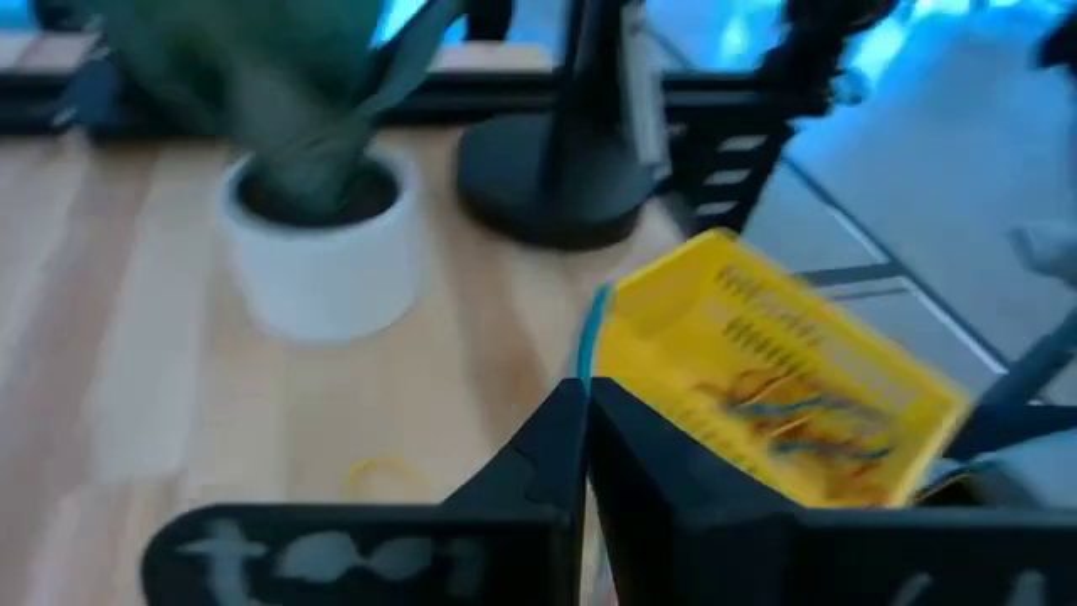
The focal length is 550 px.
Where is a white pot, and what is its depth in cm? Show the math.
Pixel: (330, 278)
Edges: (231, 254), (420, 241)
Size in pixels = sqrt((420 - 231)^2 + (254 - 241)^2) = 189 px
Real size ≈ 9.4 cm
Distance = focal length * real size / size in pixels = 550 * 9.4 / 189 = 27.4 cm
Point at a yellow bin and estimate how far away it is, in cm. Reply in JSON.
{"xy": [791, 389], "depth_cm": 30.6}
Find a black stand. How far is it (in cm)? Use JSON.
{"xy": [556, 184], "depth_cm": 39.9}
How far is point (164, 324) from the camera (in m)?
0.297
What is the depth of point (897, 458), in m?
0.265
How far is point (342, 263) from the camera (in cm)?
26.1
